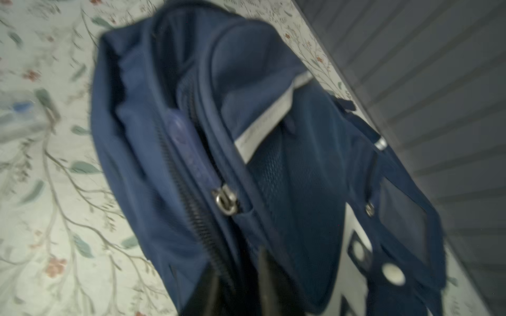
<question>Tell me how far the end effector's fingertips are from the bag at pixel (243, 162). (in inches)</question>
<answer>Approximately 2 in</answer>
